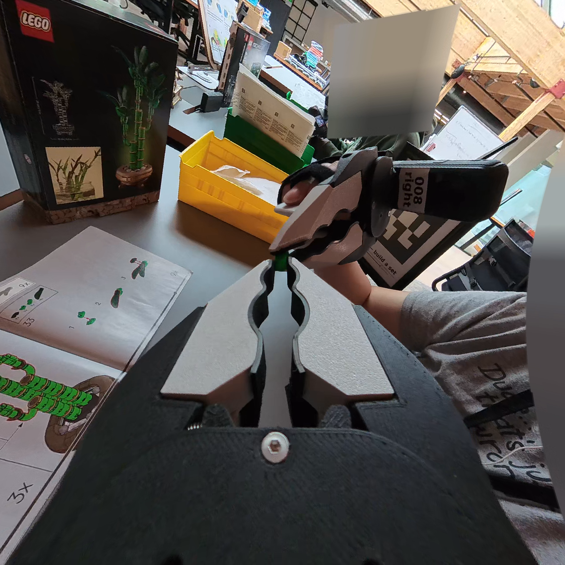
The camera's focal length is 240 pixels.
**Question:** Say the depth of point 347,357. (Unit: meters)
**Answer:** 0.074 m

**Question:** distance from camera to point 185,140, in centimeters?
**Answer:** 71.9 cm

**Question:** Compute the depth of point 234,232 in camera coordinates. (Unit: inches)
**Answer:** 22.1 in

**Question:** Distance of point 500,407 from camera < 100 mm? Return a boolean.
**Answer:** False

